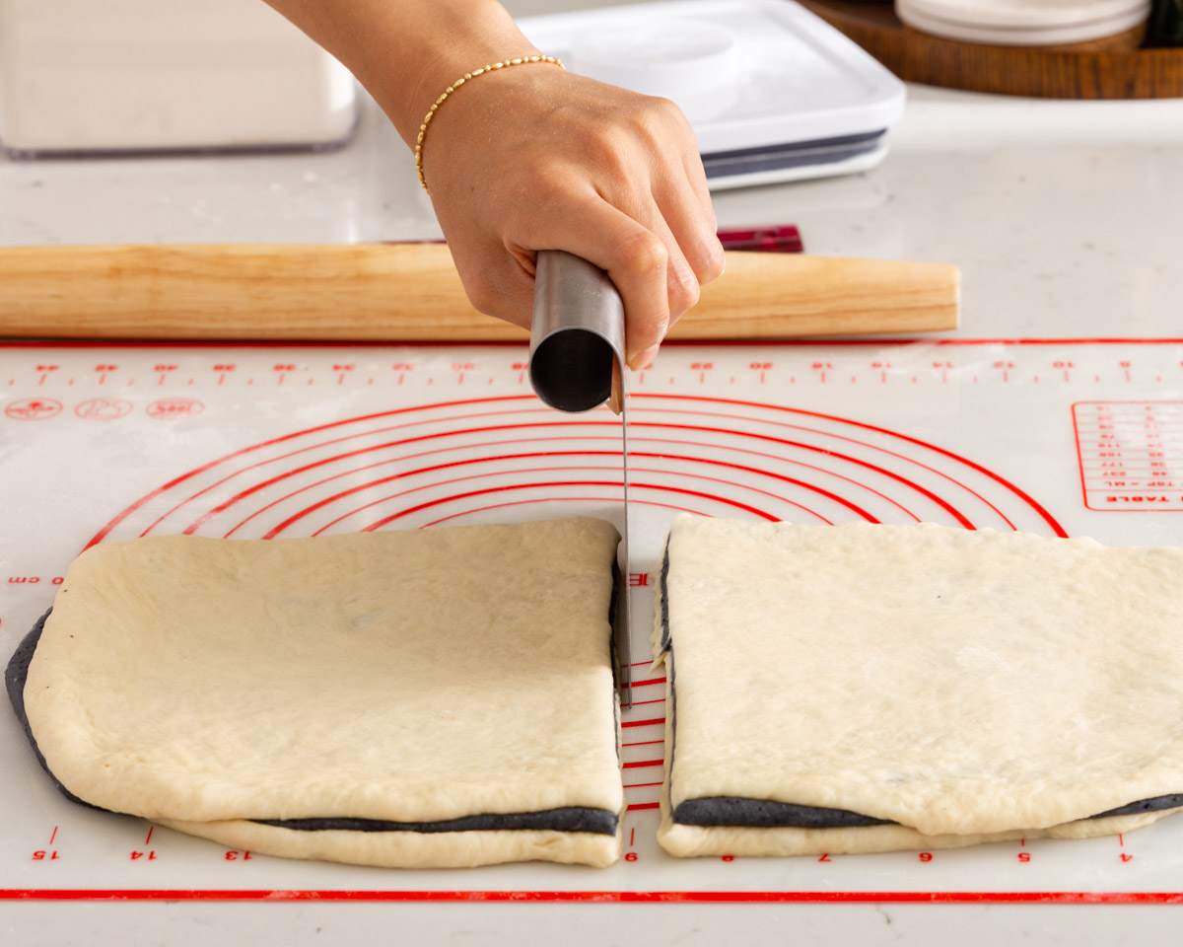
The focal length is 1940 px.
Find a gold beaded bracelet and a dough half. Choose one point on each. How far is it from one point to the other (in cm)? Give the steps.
Gold beaded bracelet: at (456, 87), depth ≈ 58.2 cm
Dough half: at (345, 689), depth ≈ 55.1 cm
Gap in the image plane ≈ 18.0 cm
Depth gap = 58.2 - 55.1 = 3.1 cm
Distance = √(gap in the image plane² + depth gap²) = √(18.0² + 3.1²) = 18.3 cm
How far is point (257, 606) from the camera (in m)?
0.585
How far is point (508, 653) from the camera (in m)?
0.563
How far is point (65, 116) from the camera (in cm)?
87.3
